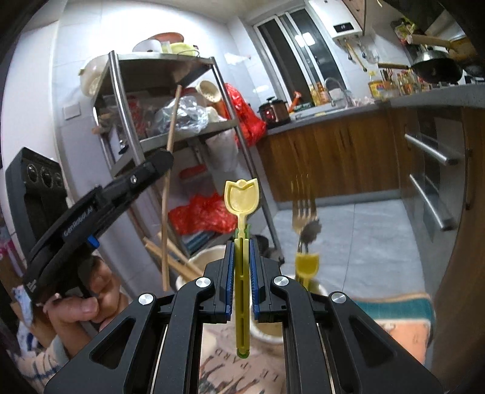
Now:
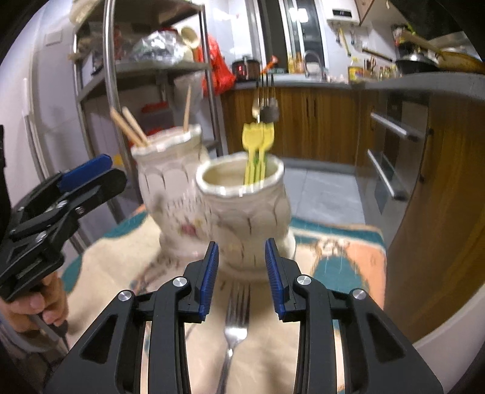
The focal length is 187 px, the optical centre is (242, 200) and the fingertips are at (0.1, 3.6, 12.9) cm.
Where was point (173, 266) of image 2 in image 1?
[229, 358]
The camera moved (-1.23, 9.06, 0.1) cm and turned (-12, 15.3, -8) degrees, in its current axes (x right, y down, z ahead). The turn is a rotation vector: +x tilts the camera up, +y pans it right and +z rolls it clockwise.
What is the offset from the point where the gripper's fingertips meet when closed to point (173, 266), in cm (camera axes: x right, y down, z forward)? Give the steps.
Same point in image 1: (229, 358)
Lens distortion: too large to triangulate
Depth ≈ 22.5 cm
Right of the camera ≈ -9.2 cm
Down from the camera ≈ 8.7 cm
From the fingertips = (right, down, depth) − fingertips = (-9.2, 8.7, 22.5) − (0.1, 3.6, 12.9) = (-9.3, 5.1, 9.6) cm
If I closed now, would that point be between the fingertips? no
